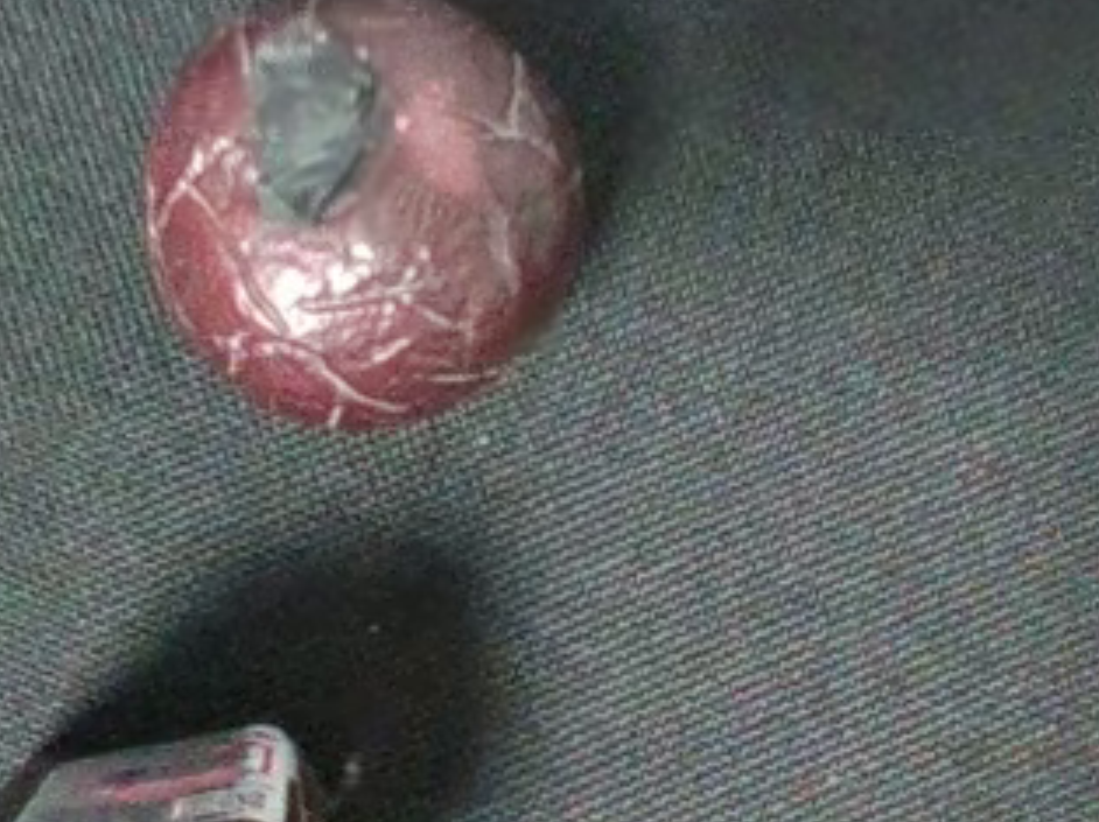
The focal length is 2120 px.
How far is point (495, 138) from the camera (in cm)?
25.6
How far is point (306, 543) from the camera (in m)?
0.30
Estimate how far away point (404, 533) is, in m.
0.30
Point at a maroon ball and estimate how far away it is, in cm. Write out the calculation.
Position in the image: (362, 159)
Endpoints: (203, 48), (510, 354)
Size in the image = sqrt((510 - 203)**2 + (354 - 48)**2) = 433 px
Real size ~ 5.4 cm
Distance = focal length * real size / size in the image = 2120 * 5.4 / 433 = 26.4 cm
